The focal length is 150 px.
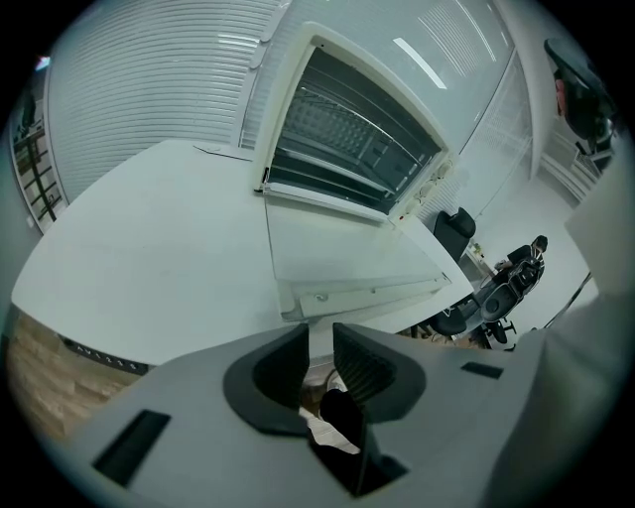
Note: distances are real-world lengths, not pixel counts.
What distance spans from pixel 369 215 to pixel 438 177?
0.650 feet

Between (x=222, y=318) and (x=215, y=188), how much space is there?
0.232 m

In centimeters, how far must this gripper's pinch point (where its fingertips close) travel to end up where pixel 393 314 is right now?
13.4

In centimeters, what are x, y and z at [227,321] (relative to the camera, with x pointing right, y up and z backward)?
(-7.9, -6.1, -11.4)

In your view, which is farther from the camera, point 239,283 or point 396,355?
point 239,283

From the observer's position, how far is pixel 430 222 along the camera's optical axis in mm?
995

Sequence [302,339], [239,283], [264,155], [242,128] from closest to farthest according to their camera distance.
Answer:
[302,339] < [239,283] < [264,155] < [242,128]

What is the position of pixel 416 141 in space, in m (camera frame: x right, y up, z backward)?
(0.221, 0.248, -0.250)

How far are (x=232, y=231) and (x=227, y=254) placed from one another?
0.040 m

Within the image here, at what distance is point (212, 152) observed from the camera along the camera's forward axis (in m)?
0.318

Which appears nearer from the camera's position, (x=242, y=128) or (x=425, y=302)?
(x=425, y=302)

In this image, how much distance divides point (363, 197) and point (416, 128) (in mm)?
204

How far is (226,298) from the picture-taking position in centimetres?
12.7

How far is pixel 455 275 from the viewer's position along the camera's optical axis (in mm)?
451

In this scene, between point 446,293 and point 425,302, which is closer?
point 425,302

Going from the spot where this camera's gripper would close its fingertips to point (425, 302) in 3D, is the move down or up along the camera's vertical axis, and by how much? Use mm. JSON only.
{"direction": "down", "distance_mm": 41}

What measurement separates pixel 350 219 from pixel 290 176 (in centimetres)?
16.6

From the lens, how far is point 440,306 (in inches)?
10.14

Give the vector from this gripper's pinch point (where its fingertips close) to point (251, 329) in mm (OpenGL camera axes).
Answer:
(-66, -15, -8)

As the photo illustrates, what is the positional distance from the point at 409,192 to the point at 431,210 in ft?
2.754

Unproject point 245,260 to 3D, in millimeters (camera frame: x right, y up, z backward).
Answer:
(-82, -9, -163)

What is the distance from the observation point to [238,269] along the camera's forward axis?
152 mm

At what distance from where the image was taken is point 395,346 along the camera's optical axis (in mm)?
67

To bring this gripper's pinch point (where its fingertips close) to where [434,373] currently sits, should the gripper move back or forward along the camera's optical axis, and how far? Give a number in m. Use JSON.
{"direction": "back", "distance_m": 0.069}

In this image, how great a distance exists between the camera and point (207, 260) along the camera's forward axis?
0.142m

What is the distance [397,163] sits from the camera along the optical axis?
324 mm

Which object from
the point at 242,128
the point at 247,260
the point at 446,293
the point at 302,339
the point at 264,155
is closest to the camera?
the point at 302,339
